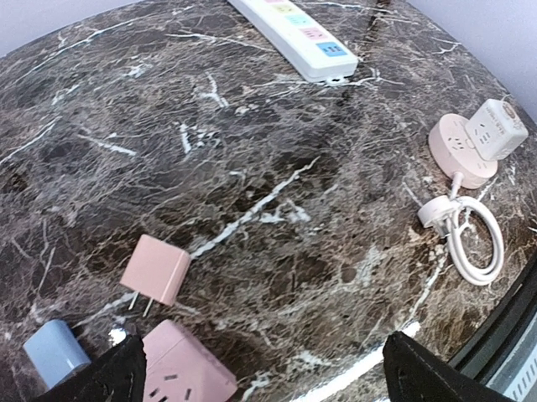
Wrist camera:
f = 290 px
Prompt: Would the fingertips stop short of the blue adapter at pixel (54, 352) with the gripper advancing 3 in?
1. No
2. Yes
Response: 1. No

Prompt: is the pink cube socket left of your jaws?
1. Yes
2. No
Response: 1. Yes

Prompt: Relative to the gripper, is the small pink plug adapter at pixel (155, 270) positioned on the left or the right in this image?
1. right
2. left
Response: 2. left

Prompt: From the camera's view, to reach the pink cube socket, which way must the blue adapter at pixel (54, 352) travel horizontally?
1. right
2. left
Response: 1. right

